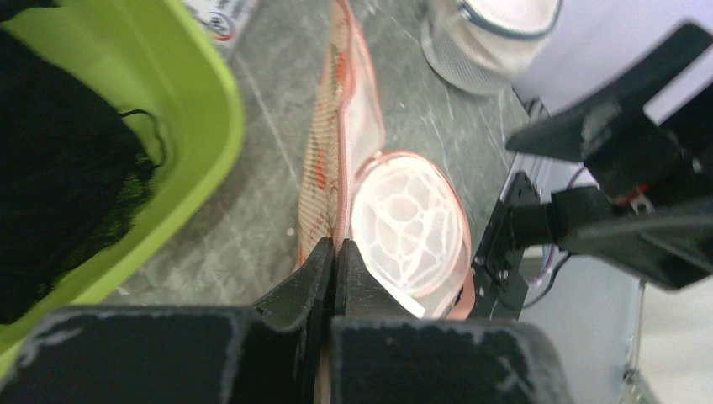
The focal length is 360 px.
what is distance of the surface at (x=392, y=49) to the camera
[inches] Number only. 17.9
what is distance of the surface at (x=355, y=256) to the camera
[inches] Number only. 4.7
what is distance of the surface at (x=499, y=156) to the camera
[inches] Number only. 22.3
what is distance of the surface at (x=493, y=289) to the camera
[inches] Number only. 19.5
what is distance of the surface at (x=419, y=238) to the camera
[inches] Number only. 15.6
